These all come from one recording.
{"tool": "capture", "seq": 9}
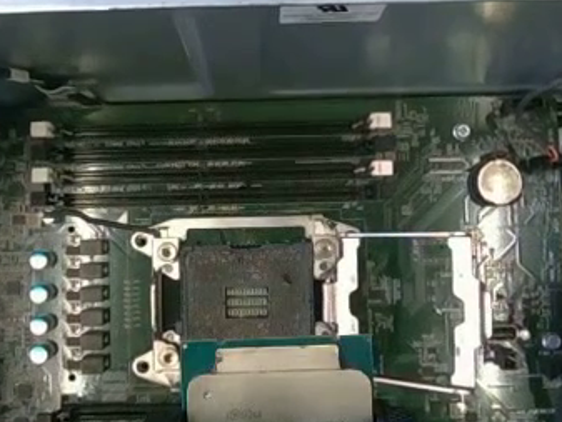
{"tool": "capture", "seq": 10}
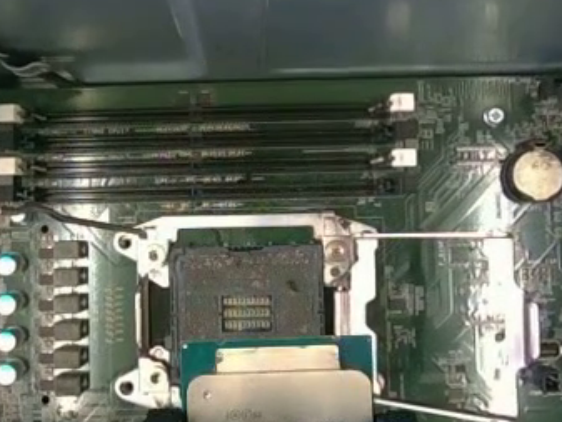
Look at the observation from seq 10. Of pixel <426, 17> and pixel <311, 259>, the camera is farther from pixel <311, 259>.
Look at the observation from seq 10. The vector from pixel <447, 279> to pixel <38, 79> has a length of 17.9 cm.
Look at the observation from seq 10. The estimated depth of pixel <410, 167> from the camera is 25.3 cm.
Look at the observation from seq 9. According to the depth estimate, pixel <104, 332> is 29.4 cm from the camera.
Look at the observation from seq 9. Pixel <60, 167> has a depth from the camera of 29.1 cm.
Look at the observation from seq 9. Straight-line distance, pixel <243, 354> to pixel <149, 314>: 14.8 cm.
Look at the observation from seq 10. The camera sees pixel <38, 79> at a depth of 25.3 cm.
